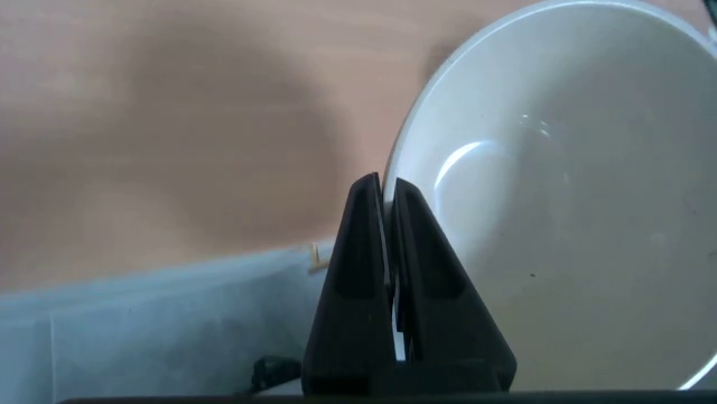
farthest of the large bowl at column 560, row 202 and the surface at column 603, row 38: the large bowl at column 560, row 202
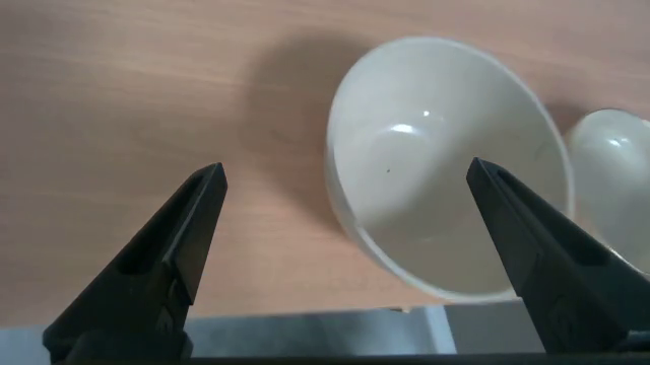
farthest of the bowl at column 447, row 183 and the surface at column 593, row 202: the surface at column 593, row 202
